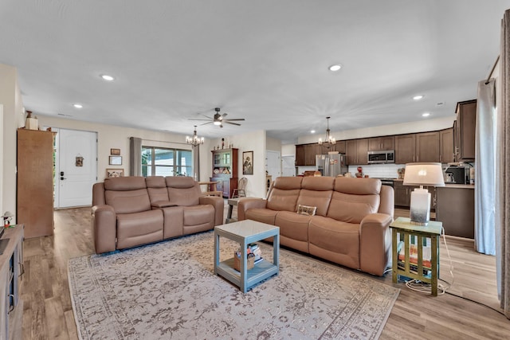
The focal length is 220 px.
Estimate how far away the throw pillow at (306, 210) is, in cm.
315.0
